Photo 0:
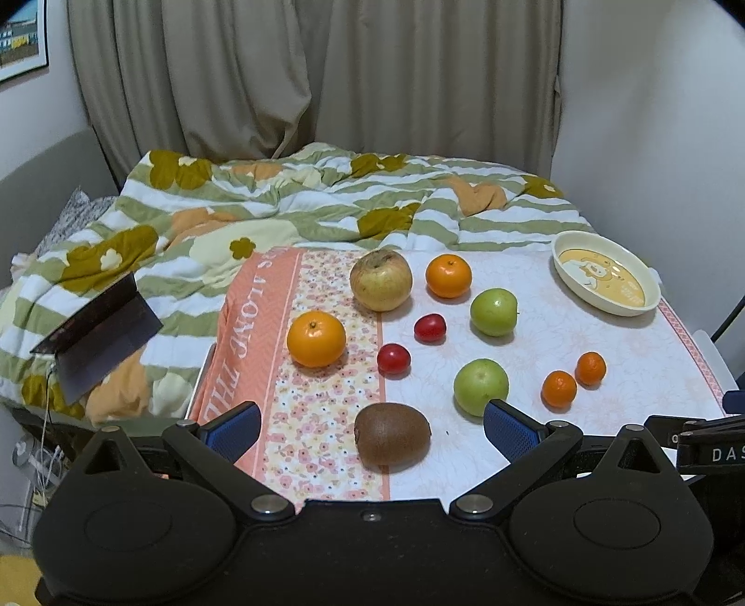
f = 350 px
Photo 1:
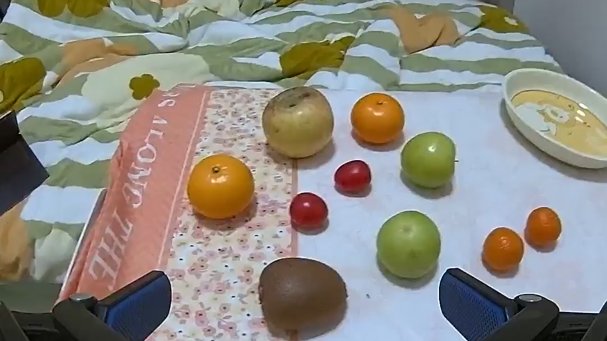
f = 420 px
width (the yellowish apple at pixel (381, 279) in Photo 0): 0.069 metres
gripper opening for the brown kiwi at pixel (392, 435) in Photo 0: 0.062 metres
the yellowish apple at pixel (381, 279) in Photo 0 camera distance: 0.369 metres
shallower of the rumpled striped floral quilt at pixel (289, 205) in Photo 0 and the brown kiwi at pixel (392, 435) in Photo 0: the brown kiwi
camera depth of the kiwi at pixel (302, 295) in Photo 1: 0.274 metres
